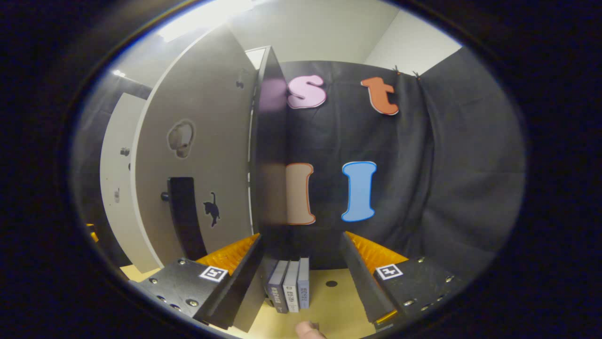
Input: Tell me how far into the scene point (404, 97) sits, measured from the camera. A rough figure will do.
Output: ~58 centimetres
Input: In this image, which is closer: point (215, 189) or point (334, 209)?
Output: point (215, 189)
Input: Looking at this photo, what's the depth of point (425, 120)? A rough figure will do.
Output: ~56 centimetres
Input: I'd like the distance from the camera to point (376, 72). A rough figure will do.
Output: ~61 centimetres
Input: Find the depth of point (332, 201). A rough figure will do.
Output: ~66 centimetres
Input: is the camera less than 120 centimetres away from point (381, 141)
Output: yes
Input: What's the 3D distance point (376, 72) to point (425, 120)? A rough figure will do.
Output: ~41 centimetres
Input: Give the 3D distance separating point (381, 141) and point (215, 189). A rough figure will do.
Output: ~68 centimetres
